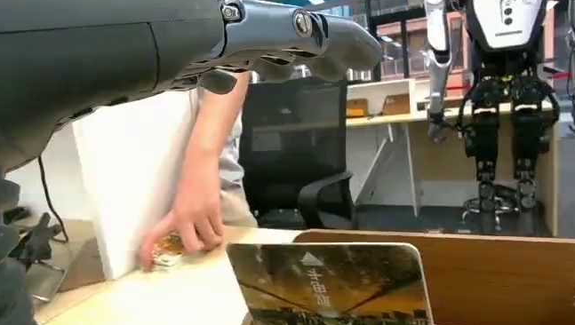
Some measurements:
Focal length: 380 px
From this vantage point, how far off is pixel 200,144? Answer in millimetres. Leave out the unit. 536
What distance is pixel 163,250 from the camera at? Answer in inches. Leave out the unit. 18.8
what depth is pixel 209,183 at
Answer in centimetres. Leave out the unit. 51.0
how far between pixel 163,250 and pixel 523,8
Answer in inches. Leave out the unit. 68.1
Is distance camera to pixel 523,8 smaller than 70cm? no
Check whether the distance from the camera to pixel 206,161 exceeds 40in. no
